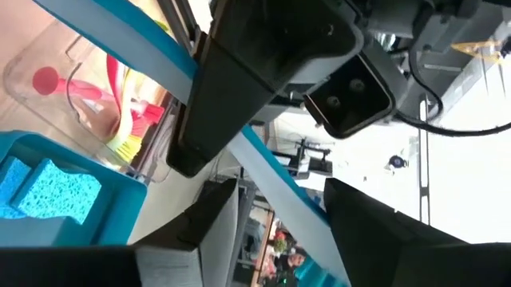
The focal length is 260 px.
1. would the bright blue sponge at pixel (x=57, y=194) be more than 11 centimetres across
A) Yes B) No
B) No
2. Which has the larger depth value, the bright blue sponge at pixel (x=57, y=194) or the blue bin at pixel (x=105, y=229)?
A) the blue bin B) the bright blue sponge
A) the blue bin
